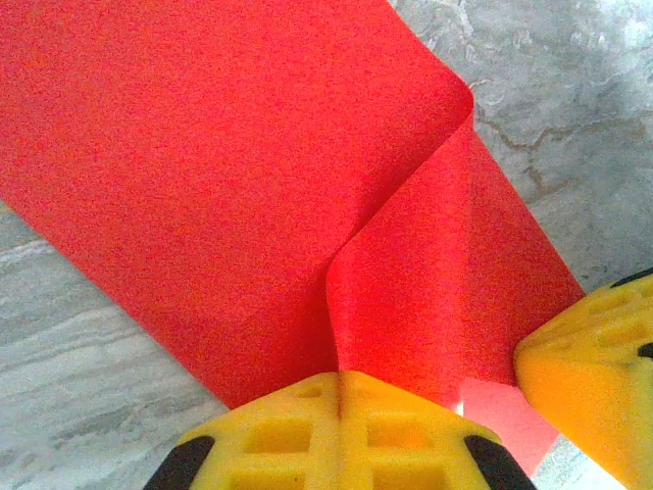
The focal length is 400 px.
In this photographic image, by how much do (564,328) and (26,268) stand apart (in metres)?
0.13

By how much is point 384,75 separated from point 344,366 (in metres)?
0.07

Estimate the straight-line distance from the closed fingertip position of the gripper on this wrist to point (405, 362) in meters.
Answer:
0.02

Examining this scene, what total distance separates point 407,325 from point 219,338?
0.04m

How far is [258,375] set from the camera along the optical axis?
0.09 m

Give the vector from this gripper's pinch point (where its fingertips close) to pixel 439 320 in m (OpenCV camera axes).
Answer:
(0.026, -0.016, 0.009)

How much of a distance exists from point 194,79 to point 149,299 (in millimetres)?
48

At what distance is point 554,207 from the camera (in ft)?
0.40

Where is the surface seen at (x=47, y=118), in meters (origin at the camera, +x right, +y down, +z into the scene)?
(-0.054, -0.024, 0.076)

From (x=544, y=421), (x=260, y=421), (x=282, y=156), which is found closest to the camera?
(x=260, y=421)

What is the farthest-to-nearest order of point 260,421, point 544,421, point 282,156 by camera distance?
point 544,421 > point 282,156 > point 260,421

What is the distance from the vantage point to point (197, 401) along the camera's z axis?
86mm

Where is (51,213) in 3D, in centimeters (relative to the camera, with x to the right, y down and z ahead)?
(-5.4, -0.6, 7.6)

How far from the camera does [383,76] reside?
10.1 cm

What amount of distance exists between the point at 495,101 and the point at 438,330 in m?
0.07

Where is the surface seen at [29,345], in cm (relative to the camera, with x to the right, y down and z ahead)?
(-5.7, 1.9, 7.5)

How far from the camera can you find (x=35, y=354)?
75 millimetres

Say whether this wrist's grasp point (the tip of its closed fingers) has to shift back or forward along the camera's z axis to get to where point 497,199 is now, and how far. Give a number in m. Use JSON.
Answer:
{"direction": "forward", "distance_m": 0.020}

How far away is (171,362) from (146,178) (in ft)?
0.13

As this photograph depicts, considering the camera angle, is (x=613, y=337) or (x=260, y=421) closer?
(x=260, y=421)

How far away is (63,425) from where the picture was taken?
0.253 feet

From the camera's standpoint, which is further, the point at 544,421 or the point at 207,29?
the point at 544,421

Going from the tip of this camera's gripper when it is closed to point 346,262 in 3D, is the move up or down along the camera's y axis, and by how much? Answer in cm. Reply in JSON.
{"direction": "up", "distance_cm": 3.1}

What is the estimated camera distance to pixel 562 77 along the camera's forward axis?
4.85 inches

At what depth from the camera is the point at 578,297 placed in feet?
0.40

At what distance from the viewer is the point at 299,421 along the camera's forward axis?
0.07 meters

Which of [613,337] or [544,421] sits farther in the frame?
[544,421]
